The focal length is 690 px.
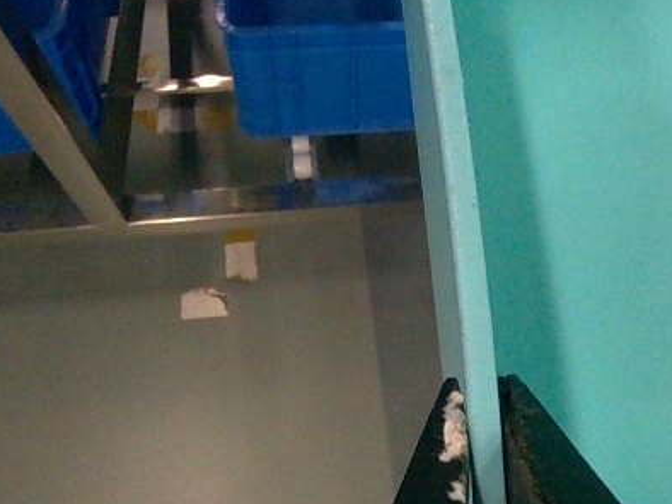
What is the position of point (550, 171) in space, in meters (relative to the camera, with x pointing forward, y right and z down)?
(0.190, 0.060, -0.023)

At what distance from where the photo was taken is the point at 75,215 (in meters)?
0.865

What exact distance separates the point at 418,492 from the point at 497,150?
13.6 cm

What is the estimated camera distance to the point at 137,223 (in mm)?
861

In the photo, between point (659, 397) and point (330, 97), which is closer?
point (659, 397)

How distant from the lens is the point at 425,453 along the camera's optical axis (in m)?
0.078

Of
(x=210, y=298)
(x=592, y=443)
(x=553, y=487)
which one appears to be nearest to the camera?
(x=553, y=487)

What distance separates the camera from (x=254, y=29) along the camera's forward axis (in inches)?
29.93

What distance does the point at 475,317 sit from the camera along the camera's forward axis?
0.090 meters

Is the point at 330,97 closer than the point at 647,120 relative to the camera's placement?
No

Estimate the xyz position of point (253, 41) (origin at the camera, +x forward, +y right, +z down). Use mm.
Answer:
(769, -88, -231)

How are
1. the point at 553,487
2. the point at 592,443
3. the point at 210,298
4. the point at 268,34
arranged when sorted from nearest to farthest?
the point at 553,487, the point at 592,443, the point at 268,34, the point at 210,298

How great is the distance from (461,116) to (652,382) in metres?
0.118

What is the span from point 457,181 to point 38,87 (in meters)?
0.594

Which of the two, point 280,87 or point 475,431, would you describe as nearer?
point 475,431

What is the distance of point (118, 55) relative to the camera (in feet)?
3.141

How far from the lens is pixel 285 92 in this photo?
2.724 feet

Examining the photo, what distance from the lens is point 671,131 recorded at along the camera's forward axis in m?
0.191

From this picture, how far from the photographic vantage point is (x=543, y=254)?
183 millimetres

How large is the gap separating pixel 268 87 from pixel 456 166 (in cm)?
76.2

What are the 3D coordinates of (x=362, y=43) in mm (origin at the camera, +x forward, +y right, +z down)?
(783, 31, -237)

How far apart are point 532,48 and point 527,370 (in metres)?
0.095

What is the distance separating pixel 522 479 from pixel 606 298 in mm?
116
